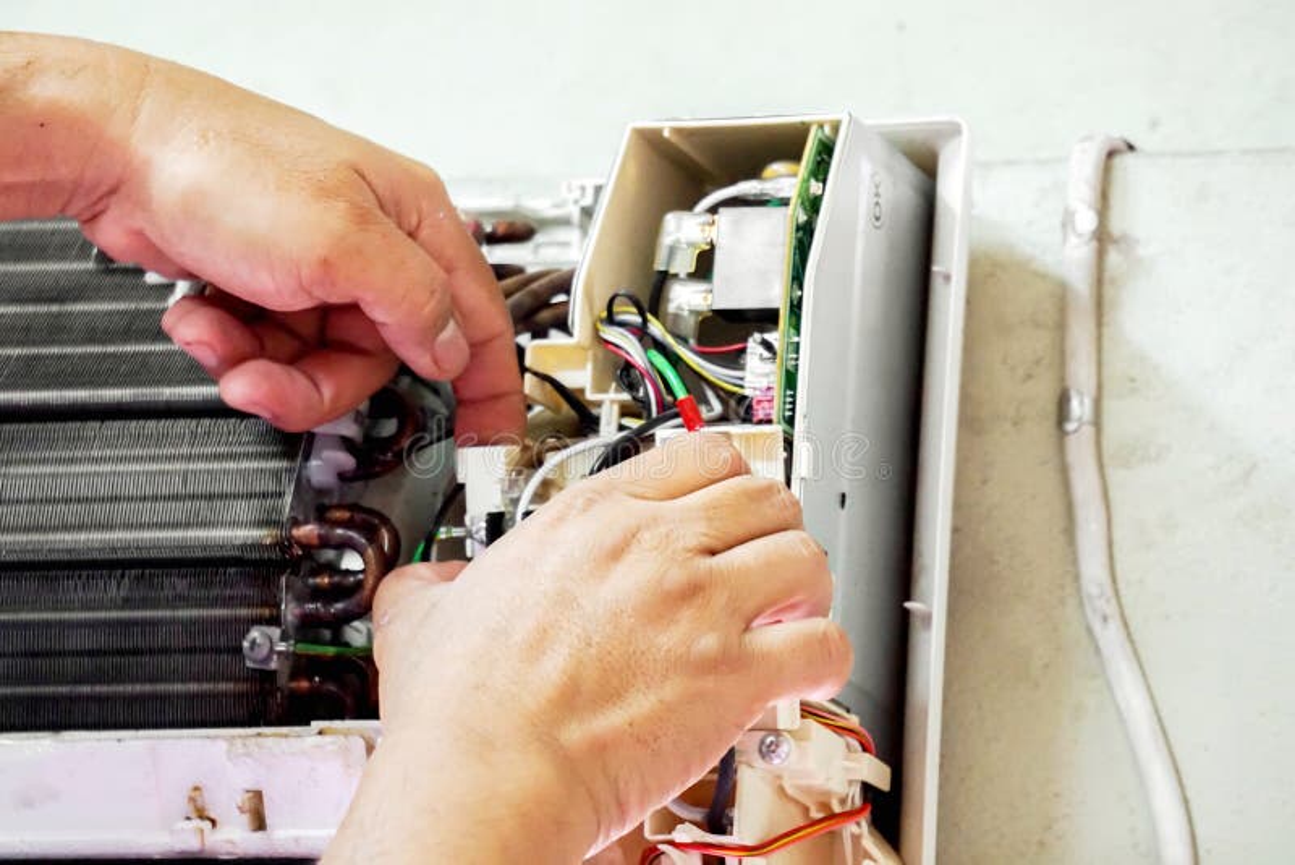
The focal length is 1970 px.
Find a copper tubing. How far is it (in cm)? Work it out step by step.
Location: (366, 579)
Edge pixels: (339, 622), (342, 525)
Apparent span = √((342 - 339)² + (622 - 525)²) = 97 px
Physical span ≈ 2.9 cm
Distance from the camera = focal length · physical span / apparent span = 1970 · 2.9 / 97 = 58.9 cm
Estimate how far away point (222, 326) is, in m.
0.568
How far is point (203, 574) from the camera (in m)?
0.590
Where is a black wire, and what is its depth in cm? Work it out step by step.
Location: (630, 441)
Edge pixels: (590, 472), (677, 409)
Apparent span = √((677 - 590)² + (472 - 409)²) = 107 px
Physical span ≈ 3.1 cm
Distance from the camera = focal length · physical span / apparent span = 1970 · 3.1 / 107 = 57.1 cm
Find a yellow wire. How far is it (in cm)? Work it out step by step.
Location: (680, 352)
Edge pixels: (617, 308), (743, 392)
Apparent span = √((743 - 617)² + (392 - 308)²) = 151 px
Physical span ≈ 4.5 cm
Distance from the camera = focal length · physical span / apparent span = 1970 · 4.5 / 151 = 58.7 cm
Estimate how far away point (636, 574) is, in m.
0.473
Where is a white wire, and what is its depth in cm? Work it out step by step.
Location: (554, 467)
Edge pixels: (517, 502), (614, 436)
Apparent span = √((614 - 517)² + (502 - 436)²) = 117 px
Physical span ≈ 3.4 cm
Distance from the camera = focal length · physical span / apparent span = 1970 · 3.4 / 117 = 57.2 cm
